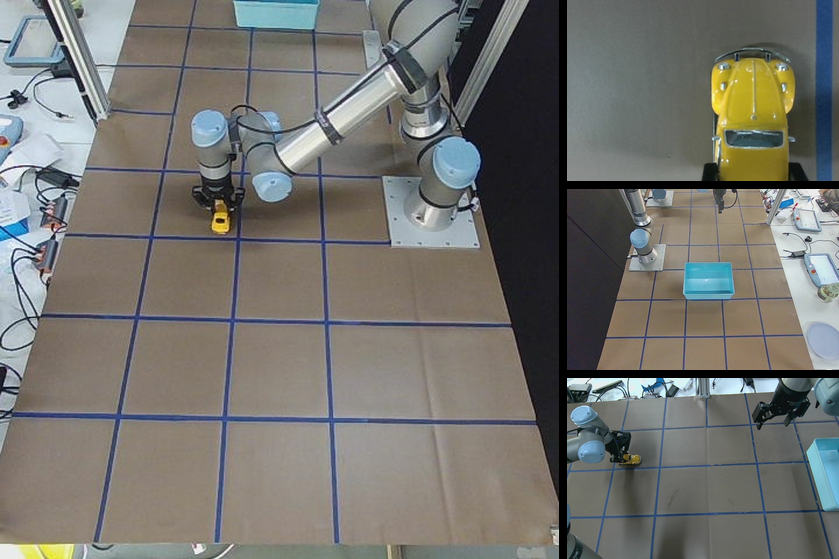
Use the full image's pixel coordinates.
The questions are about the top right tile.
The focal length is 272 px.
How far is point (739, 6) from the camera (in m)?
0.17
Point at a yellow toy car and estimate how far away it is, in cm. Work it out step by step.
Pixel: (753, 136)
Opposite edges: (715, 135), (787, 135)
Apparent size = 787 - 715 = 72 px
Real size: about 3.8 cm
Depth = focal length * real size / apparent size = 272 * 3.8 / 72 = 14.4 cm
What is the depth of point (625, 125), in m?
0.18
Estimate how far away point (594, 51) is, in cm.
17.0
